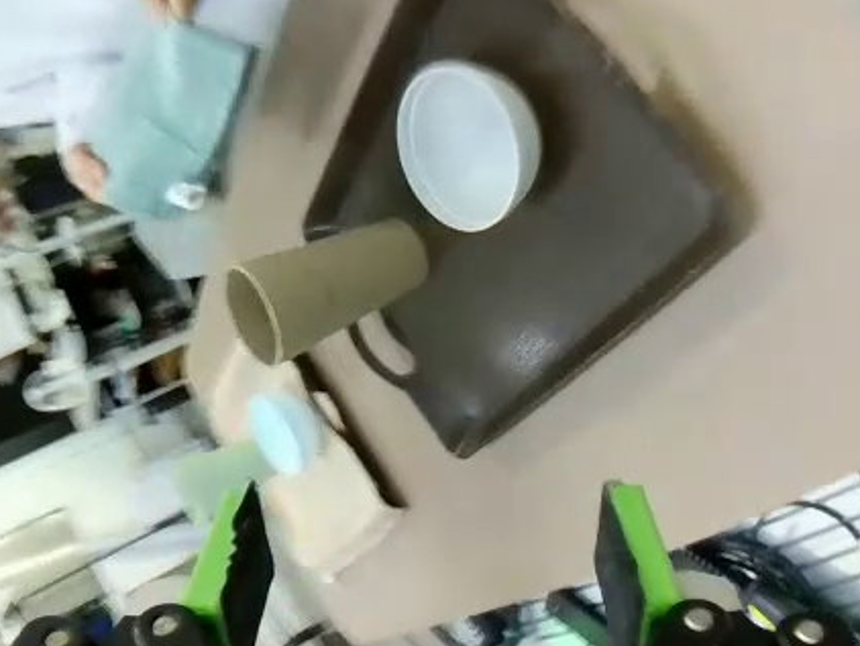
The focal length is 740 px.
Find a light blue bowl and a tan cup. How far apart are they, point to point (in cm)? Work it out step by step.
Light blue bowl: pixel (286, 422), depth ≈ 88.6 cm
Tan cup: pixel (292, 298), depth ≈ 54.6 cm
Offset across the image ≈ 16.2 cm
Depth offset = 88.6 - 54.6 = 34.0 cm
Total distance = √(offset across the image² + depth offset²) = √(16.2² + 34.0²) = 37.7 cm
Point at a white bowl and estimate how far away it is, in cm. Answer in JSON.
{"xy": [467, 127], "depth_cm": 52.1}
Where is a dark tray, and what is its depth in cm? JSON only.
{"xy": [622, 223], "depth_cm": 47.1}
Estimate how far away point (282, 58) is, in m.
0.707
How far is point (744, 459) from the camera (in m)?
0.465
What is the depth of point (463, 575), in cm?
81.5
